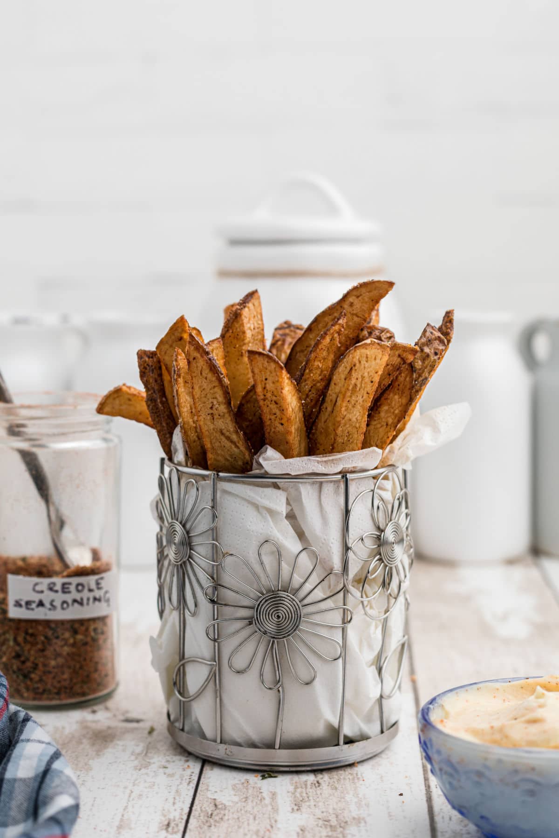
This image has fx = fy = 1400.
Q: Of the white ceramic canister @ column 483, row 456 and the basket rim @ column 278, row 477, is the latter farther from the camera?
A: No
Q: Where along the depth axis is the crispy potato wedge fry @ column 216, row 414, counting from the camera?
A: 22.6 in
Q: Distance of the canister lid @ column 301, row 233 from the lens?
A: 37.6 in
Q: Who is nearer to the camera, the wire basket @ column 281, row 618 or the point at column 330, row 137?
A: The wire basket @ column 281, row 618
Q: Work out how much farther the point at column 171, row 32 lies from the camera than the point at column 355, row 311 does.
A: 21.4 in
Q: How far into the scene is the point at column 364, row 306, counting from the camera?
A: 23.9 in
